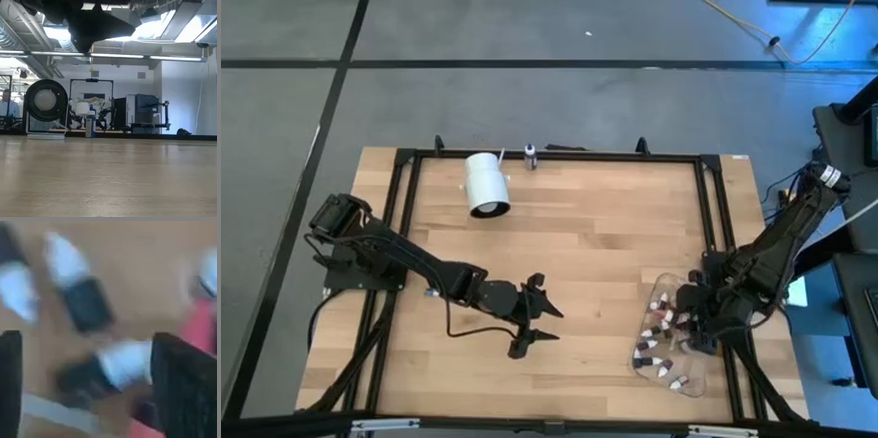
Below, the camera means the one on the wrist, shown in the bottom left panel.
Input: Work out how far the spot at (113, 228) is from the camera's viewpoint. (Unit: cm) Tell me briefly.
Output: 21.4 centimeters, roughly.
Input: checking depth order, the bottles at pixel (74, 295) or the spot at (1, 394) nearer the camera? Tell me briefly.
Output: I'd say the spot at (1, 394).
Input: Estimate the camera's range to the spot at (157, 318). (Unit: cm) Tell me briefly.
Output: Approximately 21.1 centimeters.
